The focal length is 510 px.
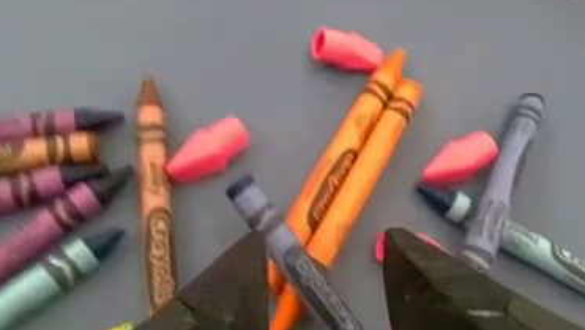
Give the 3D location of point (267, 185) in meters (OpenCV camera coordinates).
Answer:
(-0.008, 0.006, 0.152)

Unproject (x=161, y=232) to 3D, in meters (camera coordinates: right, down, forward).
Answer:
(-0.035, 0.018, 0.134)

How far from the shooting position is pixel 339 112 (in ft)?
0.548

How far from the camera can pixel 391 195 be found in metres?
0.157

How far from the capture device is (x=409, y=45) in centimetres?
18.3

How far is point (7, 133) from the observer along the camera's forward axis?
0.140m

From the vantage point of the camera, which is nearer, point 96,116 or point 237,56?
point 96,116

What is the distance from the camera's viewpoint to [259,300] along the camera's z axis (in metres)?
0.089

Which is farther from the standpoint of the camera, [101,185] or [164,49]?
[164,49]

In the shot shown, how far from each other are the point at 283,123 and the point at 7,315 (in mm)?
93

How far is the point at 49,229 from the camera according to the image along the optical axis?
5.15 inches

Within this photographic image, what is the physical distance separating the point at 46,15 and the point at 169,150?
0.065 metres

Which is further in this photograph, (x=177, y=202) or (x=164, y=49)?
(x=164, y=49)

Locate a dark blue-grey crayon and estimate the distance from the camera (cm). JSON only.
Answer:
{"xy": [308, 278], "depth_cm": 12.8}

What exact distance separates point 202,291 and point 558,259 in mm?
117

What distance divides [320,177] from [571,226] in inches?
3.21

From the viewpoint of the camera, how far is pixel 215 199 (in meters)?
0.148

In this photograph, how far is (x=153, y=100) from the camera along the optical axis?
151 mm
